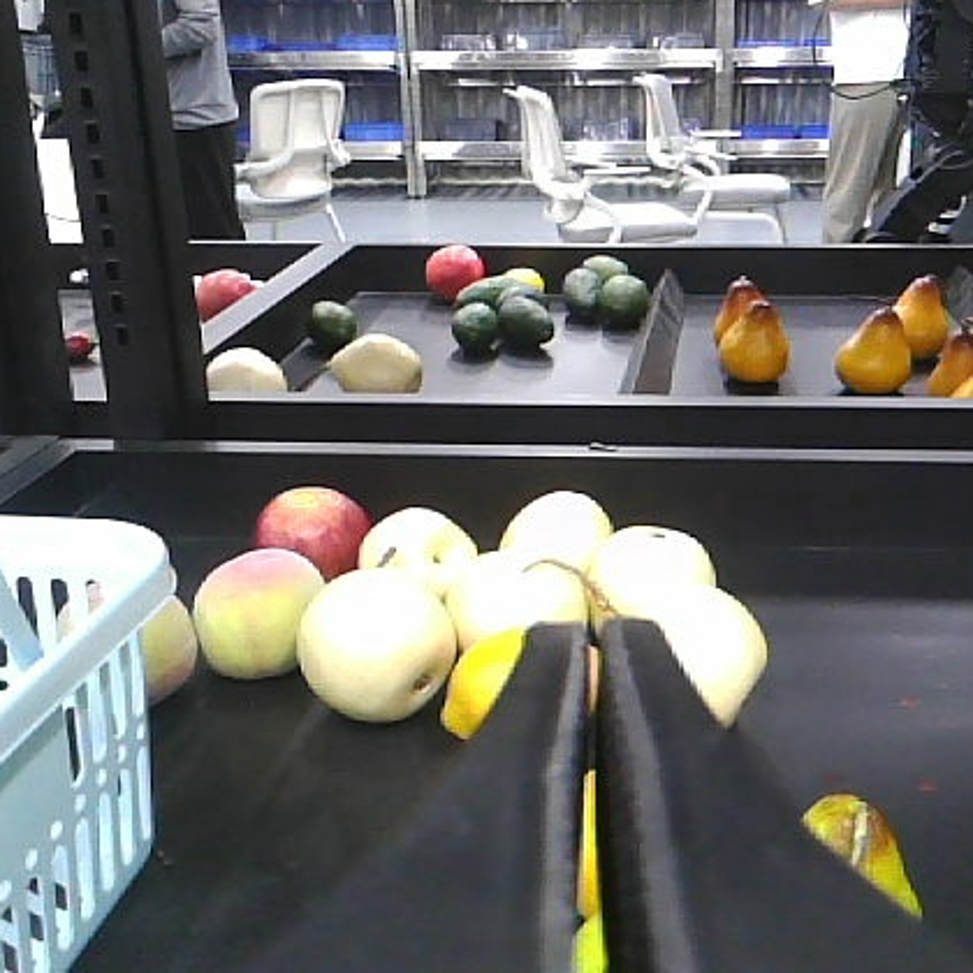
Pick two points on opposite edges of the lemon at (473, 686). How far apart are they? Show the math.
Real size ≈ 5.5 cm
Opposite edges: (452, 731), (500, 633)
Size in the image = √((500 − 452)² + (731 − 633)²) = 109 px
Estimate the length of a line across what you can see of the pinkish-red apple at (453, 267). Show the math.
Real size ≈ 7.6 cm
Opposite edges: (428, 286), (473, 253)
Size in the image = √((473 − 428)² + (286 − 253)²) = 56 px
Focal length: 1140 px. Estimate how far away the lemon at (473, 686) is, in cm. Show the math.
Depth = focal length × real size / size in the image = 1140 × 5.5 / 109 = 57.5 cm
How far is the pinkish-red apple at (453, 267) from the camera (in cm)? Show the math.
Depth = focal length × real size / size in the image = 1140 × 7.6 / 56 = 154.7 cm
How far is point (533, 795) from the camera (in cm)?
8.2
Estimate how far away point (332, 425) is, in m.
0.959
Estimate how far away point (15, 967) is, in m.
0.433
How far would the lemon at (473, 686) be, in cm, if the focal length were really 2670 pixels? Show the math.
Depth = focal length × real size / size in the image = 2670 × 5.5 / 109 = 134.7 cm
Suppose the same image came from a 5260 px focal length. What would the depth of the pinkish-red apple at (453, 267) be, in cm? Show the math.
Depth = focal length × real size / size in the image = 5260 × 7.6 / 56 = 713.9 cm
